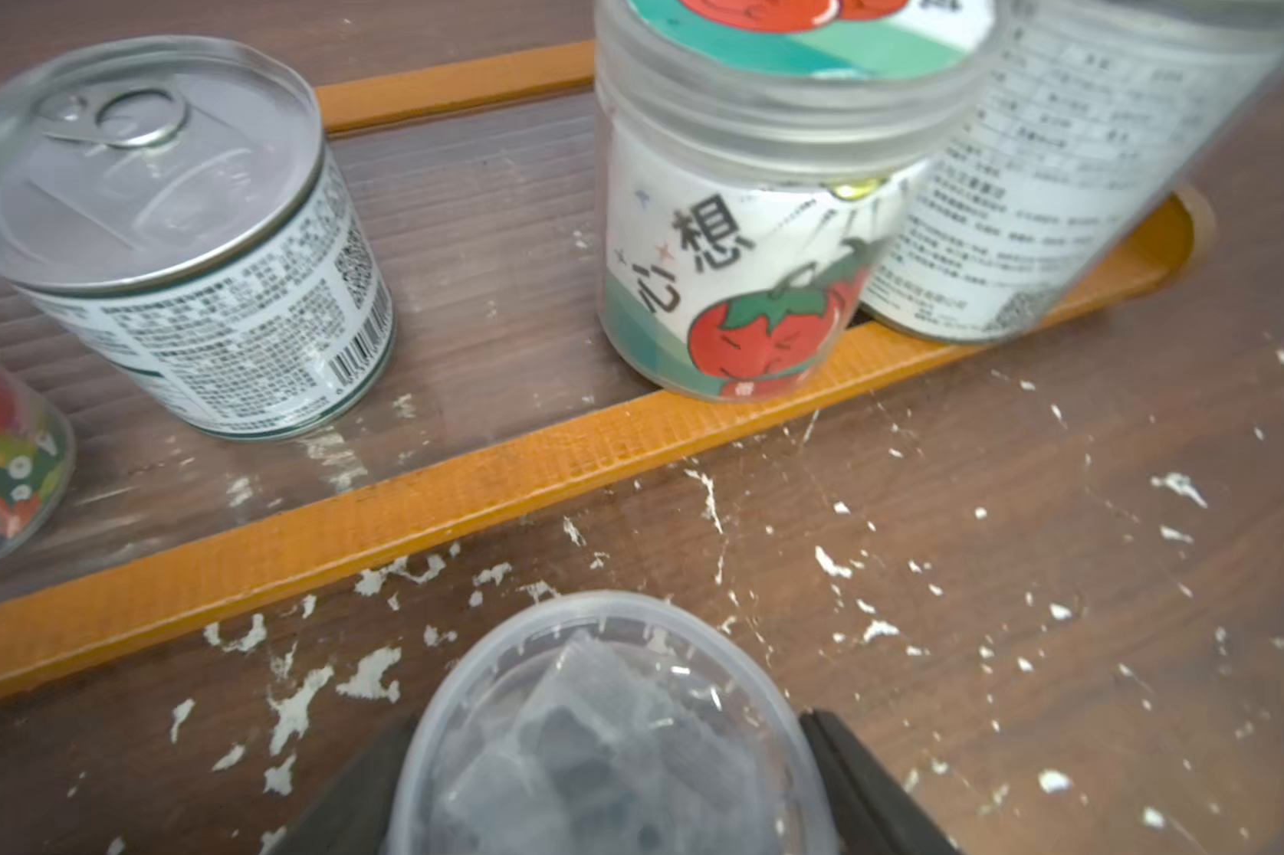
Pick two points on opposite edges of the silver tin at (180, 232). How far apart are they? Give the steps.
Real span ≈ 7.6 cm
Edge pixels: (93, 348), (299, 76)
Apparent span = √((299 − 93)² + (348 − 76)²) = 341 px
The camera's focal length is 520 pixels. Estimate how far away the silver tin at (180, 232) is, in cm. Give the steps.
Depth = focal length × real span ÷ apparent span = 520 × 7.6 ÷ 341 = 11.6 cm
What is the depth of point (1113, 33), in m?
0.104
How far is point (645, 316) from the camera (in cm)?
14.7
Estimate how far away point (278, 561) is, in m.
0.135
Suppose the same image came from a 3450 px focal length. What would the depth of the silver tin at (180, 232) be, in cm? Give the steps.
Depth = focal length × real span ÷ apparent span = 3450 × 7.6 ÷ 341 = 76.9 cm
